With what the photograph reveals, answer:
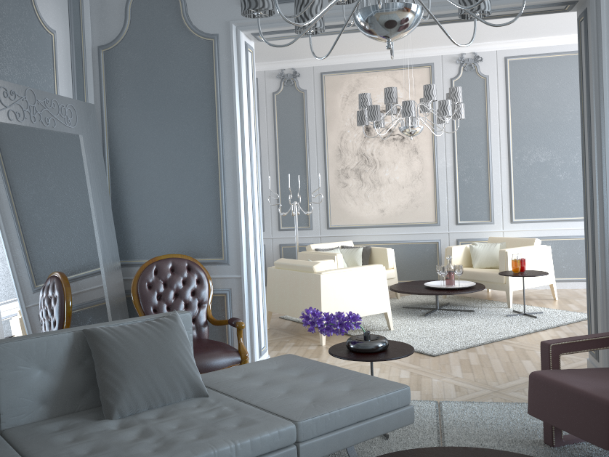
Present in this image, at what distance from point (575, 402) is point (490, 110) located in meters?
5.17

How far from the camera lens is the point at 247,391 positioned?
2.62m

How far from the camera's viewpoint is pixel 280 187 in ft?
25.2

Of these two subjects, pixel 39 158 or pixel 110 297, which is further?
pixel 110 297

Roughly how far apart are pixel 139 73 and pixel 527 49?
4718 millimetres

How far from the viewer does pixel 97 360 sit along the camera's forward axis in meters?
2.40

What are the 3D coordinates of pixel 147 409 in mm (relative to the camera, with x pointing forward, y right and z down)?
(2418, -590, 678)

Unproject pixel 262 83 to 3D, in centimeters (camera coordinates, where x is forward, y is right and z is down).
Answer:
(765, -50, -173)

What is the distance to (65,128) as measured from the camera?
367 cm

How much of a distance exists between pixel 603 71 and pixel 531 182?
3.70 metres

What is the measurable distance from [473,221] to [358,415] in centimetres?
521

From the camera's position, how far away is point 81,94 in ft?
13.1

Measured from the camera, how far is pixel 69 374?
7.99 ft

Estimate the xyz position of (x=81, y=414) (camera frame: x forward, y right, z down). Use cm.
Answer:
(240, -83, 69)

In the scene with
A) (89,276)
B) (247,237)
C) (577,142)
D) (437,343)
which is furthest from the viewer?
(577,142)

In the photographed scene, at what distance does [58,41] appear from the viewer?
147 inches

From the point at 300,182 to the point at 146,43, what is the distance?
3756 millimetres

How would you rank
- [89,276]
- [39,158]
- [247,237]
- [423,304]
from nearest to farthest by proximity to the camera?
[39,158]
[89,276]
[247,237]
[423,304]

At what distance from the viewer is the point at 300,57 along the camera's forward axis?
7.40 metres

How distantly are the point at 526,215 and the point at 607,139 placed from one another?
3.70 meters

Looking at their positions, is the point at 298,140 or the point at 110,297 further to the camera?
the point at 298,140

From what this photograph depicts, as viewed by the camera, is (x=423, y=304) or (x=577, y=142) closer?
(x=423, y=304)

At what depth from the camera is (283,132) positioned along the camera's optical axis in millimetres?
7638
